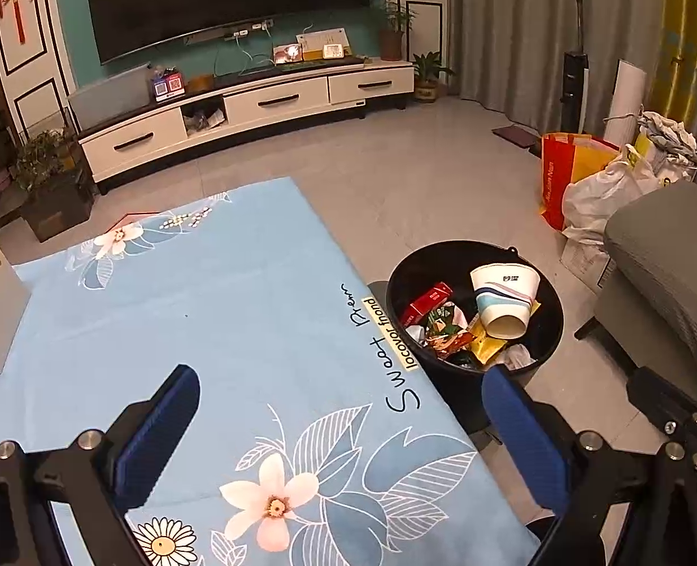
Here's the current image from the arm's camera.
Camera-to-pixel (497, 382) range? Measure in cm. A rough figure will do. Just the number.
10
From where this photo was taken, how far away is the blue floral cloth @ (218, 336)? Measure in cm. A rough figure will do. Just the number.
38
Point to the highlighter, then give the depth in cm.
no highlighter visible
Is the separation between pixel (149, 177) and the camera under 80 centimeters?
no
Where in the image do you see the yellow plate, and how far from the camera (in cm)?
no yellow plate visible
